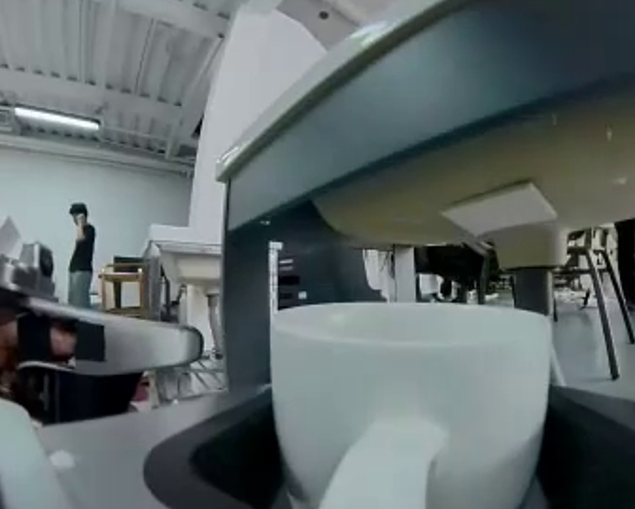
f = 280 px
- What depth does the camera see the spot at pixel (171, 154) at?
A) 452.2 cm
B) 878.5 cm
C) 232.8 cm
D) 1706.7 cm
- A) 452.2 cm
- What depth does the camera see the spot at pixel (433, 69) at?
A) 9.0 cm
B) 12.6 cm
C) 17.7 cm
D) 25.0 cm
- B) 12.6 cm
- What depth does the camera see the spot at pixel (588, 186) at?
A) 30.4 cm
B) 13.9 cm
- B) 13.9 cm
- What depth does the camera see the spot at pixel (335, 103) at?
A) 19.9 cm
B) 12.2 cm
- A) 19.9 cm
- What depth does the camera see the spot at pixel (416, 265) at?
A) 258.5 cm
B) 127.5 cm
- B) 127.5 cm
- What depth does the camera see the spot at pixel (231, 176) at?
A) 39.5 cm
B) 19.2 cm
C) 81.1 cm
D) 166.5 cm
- A) 39.5 cm
